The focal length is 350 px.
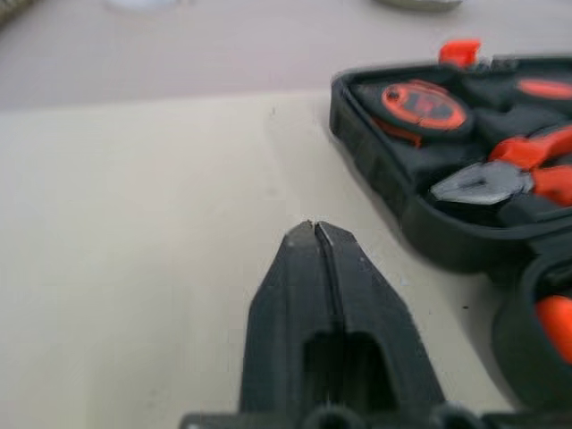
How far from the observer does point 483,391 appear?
0.386ft

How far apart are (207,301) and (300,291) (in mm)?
79

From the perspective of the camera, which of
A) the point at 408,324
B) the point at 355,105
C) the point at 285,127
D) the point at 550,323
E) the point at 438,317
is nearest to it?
the point at 408,324

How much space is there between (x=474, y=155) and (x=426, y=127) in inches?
1.02

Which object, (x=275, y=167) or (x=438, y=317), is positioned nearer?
(x=438, y=317)

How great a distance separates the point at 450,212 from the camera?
146 millimetres

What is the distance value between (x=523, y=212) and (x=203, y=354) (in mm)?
130

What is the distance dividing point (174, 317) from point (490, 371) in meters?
0.113

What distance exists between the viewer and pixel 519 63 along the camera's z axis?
240 millimetres

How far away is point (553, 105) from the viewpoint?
0.203 meters

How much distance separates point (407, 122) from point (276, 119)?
90 mm

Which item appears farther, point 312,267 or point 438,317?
point 438,317

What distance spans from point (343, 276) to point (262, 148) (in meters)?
0.152

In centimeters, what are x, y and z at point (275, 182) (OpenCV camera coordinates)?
(-0.6, -1.7, 18.9)

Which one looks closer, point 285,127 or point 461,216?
point 461,216

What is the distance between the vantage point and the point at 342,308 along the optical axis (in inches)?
2.44

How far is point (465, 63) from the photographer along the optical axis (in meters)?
0.243

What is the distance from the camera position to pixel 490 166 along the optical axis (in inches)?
6.29

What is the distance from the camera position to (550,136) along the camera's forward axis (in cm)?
16.6

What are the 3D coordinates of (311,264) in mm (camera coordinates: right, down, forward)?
(5, 10, 72)

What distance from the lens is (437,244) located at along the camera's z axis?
13.7 centimetres

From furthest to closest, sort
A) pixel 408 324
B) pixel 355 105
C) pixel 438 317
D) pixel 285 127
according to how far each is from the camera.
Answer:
pixel 285 127 → pixel 355 105 → pixel 438 317 → pixel 408 324

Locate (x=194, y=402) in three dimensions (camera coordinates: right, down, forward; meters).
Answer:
(-0.029, 0.059, 0.110)
